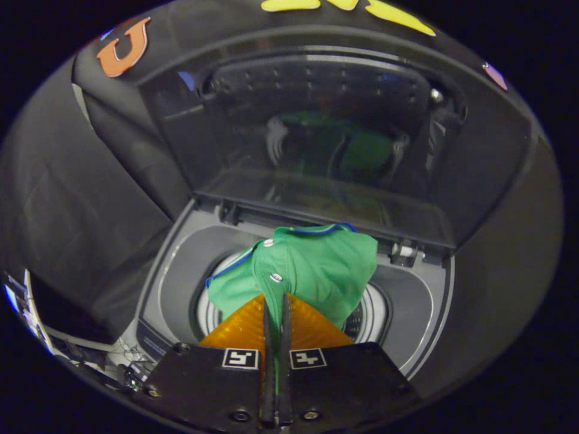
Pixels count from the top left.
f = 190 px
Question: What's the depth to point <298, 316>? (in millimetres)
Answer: 116 mm

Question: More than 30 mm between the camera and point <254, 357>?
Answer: yes

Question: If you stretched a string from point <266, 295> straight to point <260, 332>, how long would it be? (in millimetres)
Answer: 38 mm

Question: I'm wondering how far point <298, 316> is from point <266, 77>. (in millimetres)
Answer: 192 mm

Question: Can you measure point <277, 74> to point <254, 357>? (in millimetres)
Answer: 188 mm

